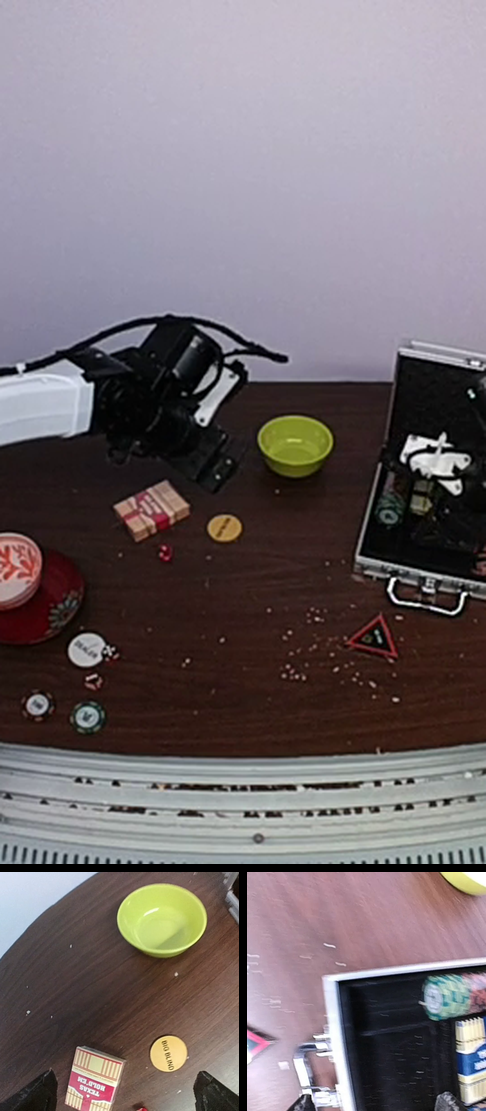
[request] In this picture, the blue card deck at pixel x=483, y=1057 is left of the gripper or right?
[reply] Right, I think.
[request] Compute the distance along the gripper's forward axis from the finger tips to the blue card deck at pixel x=483, y=1057. (in centimeters)
[reply] About 9.1 cm.
